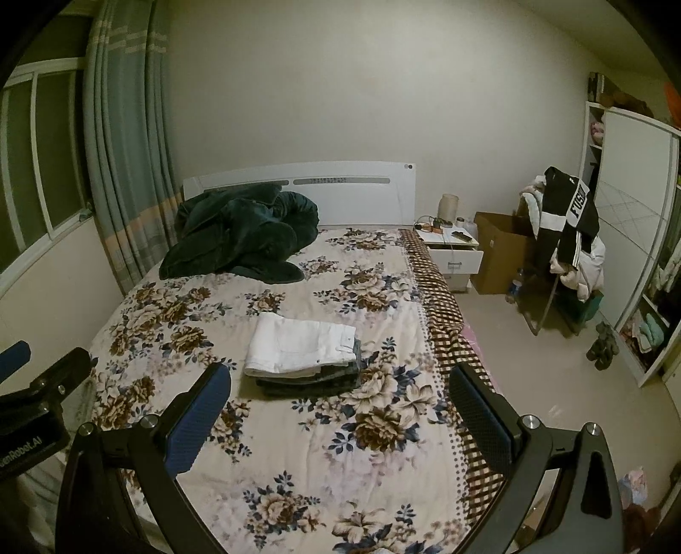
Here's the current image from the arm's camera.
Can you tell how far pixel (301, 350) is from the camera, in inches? 29.5
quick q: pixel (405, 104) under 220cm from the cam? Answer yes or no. yes
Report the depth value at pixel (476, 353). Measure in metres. 0.898
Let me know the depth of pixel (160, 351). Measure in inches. 34.9
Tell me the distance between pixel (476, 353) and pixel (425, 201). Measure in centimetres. 144.5
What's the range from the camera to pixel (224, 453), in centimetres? 59.8
